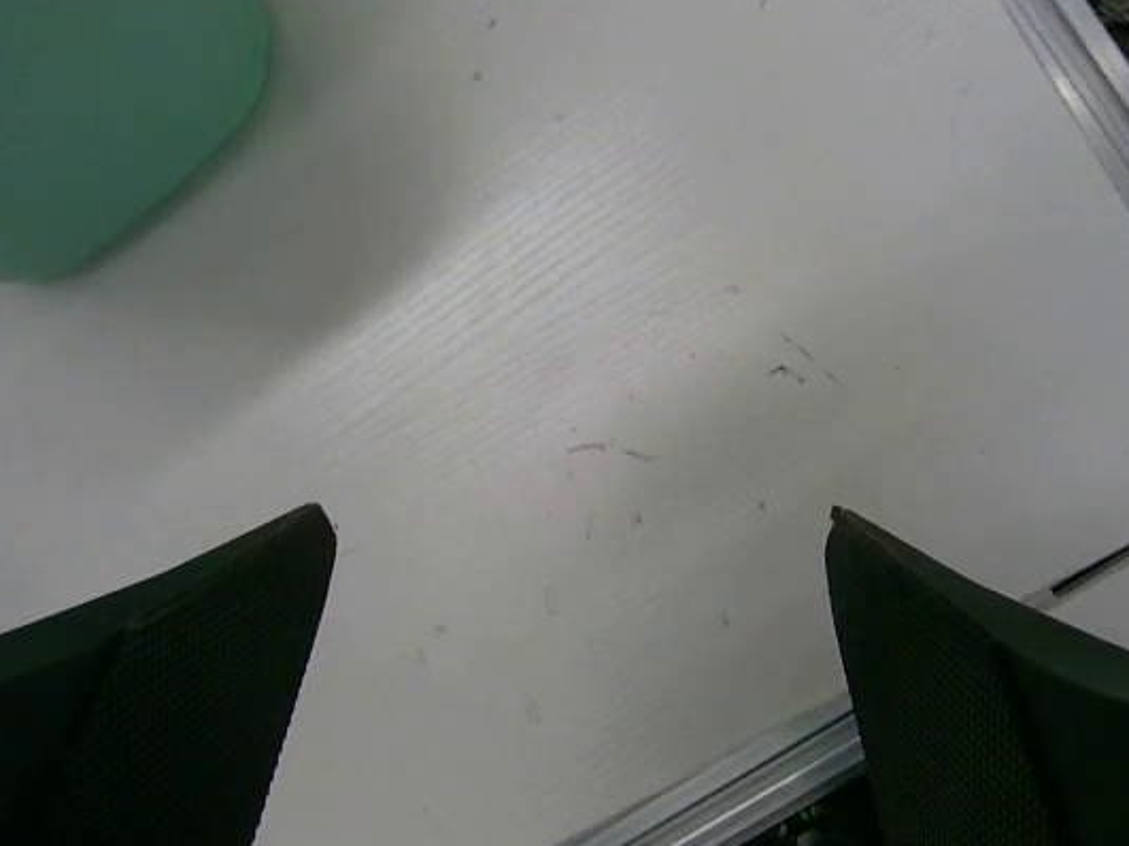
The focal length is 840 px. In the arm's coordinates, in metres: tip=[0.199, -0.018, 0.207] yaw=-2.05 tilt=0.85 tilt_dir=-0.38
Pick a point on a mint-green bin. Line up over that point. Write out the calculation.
Mint-green bin: at (103, 37)
Going straight down, the gripper lands at: (651, 451)
Error right in the picture: about -0.168 m
Error up in the picture: about 0.137 m
Picture right, in the arm's axes = (cos(yaw), sin(yaw)) = (cos(-2.05), sin(-2.05)) = (-0.461, -0.887)
Picture up, in the arm's axes = (-sin(yaw), cos(yaw)) = (0.887, -0.461)
Move = error right * picture right + error up * picture up = -0.168 * (-0.461, -0.887) + 0.137 * (0.887, -0.461) = (0.199, 0.086) m
New position = tip + move = (0.199, -0.018) + (0.199, 0.086) = (0.398, 0.068) m
Distance to move = sqrt(0.199^2 + 0.086^2) = 0.217 m
Lined up already (within 0.02 m)? 0.217 >= 0.02, so no
